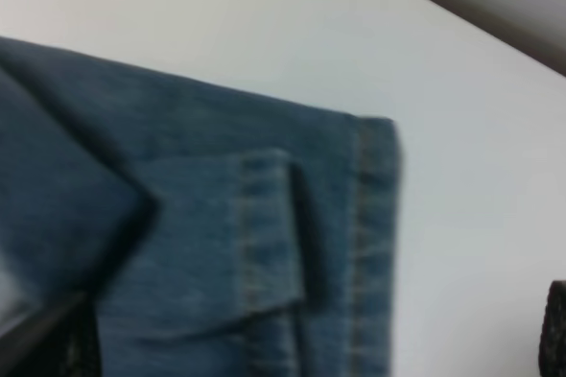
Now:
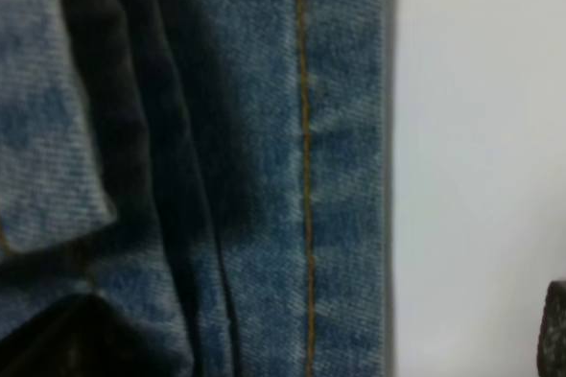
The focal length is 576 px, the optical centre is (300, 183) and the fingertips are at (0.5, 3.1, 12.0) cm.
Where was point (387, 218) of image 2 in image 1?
[393, 303]
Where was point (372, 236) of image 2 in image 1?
[386, 312]
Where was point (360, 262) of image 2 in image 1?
[379, 326]
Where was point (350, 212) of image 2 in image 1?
[376, 299]
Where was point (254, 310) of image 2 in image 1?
[320, 352]
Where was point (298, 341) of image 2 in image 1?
[345, 369]
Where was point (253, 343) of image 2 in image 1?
[319, 373]
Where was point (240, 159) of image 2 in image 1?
[321, 272]
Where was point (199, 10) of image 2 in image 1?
[308, 193]
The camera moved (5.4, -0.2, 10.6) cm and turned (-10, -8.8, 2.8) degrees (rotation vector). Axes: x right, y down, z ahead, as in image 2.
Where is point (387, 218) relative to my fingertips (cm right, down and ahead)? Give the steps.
Match in image 1: (393, 303)
Lens distortion: small
Corrected for the turn = (393, 303) rotated by (10, 8.8, -2.8) degrees = (488, 196)
Shift in x = 488 − 387 = 101 px
Pixels from centre = 488 − 300 = 188 px
Depth = (focal length × move right − pixels from centre × move ahead) / shift = (576 × 5.4 − 188 × 10.6) / 101 = (3110.4 − 1992.8) / 101 = 1117.6 / 101 = 11.1 cm
Right of the camera = (x − centre x) × depth / focal length = (387 − 300) × 11.1 / 576 = 1.7 cm
Down from the camera = (y − centre y) × depth / focal length = (218 − 183) × 11.1 / 576 = 0.7 cm
Offset = (right, down, depth) − fingertips = (1.7, 0.7, 11.1) − (0.5, 3.1, 12.0) = (1.2, -2.4, -0.9) cm
Is that point where the fingertips would close? no
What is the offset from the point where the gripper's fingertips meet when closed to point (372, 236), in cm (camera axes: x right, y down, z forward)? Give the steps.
Match in image 1: (386, 312)
Lens distortion: small
Corrected for the turn = (386, 312) rotated by (10, 8.8, -2.8) degrees = (480, 205)
Shift in x = 480 − 372 = 108 px
Pixels from centre = 480 − 300 = 180 px
Depth = (focal length × move right − pixels from centre × move ahead) / shift = (576 × 5.4 − 180 × 10.6) / 108 = (3110.4 − 1908) / 108 = 1202.4 / 108 = 11.1 cm
Right of the camera = (x − centre x) × depth / focal length = (372 − 300) × 11.1 / 576 = 1.4 cm
Down from the camera = (y − centre y) × depth / focal length = (236 − 183) × 11.1 / 576 = 1.0 cm
Offset = (right, down, depth) − fingertips = (1.4, 1.0, 11.1) − (0.5, 3.1, 12.0) = (0.9, -2.1, -0.9) cm
Is that point where the fingertips would close? no
